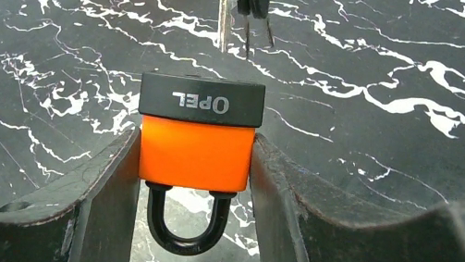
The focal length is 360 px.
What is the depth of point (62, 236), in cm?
6.2
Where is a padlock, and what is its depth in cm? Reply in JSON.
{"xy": [200, 121], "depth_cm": 12.7}
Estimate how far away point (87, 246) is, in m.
0.075
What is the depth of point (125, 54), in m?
0.342
